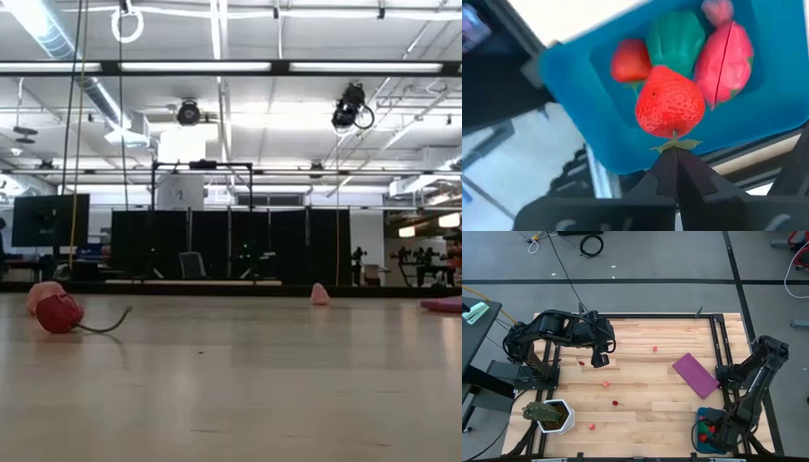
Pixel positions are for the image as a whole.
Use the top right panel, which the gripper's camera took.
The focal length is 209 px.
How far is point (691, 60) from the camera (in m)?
0.163
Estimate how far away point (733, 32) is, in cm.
15.3
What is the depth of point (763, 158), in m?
0.249
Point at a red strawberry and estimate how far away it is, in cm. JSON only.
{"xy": [669, 102], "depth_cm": 10.7}
